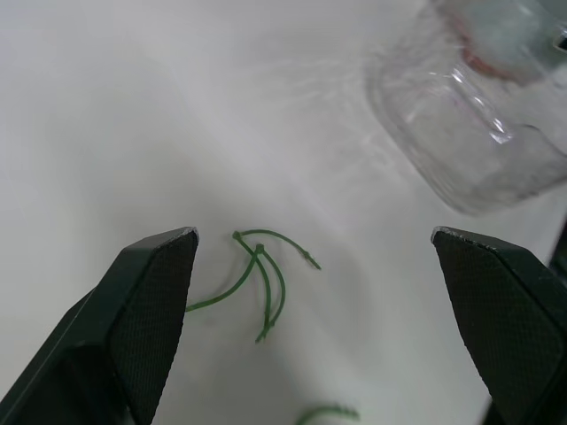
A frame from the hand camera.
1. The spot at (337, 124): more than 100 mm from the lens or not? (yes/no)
Yes.
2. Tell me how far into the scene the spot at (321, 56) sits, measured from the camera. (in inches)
About 10.3 in.
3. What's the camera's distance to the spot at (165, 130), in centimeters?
About 17.2 cm.
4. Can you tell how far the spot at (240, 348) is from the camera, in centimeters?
About 14.1 cm.
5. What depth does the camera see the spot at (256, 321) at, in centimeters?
About 14.9 cm.
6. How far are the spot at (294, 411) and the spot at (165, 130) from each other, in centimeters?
About 14.0 cm.
